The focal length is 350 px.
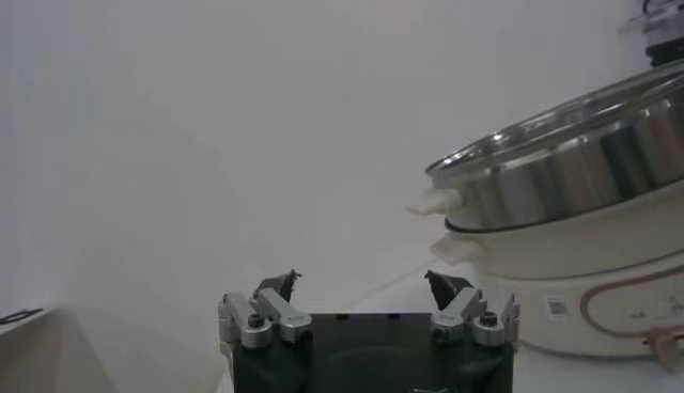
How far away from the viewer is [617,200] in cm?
25.5

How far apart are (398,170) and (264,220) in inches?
11.04

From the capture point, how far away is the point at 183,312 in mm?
611

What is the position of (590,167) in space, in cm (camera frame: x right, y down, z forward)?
(18.4, -2.3, 25.9)

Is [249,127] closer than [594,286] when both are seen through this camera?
No

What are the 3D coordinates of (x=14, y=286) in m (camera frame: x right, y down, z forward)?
(-0.512, 0.138, 0.542)

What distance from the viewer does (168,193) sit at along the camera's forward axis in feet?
1.949

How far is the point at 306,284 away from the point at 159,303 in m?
0.255

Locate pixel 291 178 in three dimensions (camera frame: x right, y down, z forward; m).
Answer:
(-0.097, -0.036, 0.653)

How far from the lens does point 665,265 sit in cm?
25.7

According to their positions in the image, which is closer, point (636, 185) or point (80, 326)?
point (636, 185)

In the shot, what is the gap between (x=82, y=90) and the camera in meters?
0.552

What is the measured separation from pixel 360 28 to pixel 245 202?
398mm

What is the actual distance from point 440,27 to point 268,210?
1.685ft

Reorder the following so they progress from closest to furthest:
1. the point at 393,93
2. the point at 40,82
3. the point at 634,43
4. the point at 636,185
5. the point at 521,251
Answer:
the point at 636,185 < the point at 521,251 < the point at 40,82 < the point at 393,93 < the point at 634,43

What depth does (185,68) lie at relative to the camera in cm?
59.1

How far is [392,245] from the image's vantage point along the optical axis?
2.350 ft

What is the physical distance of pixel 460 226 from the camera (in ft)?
1.160

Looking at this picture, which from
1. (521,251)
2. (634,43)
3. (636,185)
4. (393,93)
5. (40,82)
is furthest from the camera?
(634,43)

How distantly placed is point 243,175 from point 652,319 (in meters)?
0.566

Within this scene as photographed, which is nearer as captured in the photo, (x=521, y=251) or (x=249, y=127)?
(x=521, y=251)

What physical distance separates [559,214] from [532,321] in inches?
4.24

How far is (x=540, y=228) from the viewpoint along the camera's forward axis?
28.3 cm
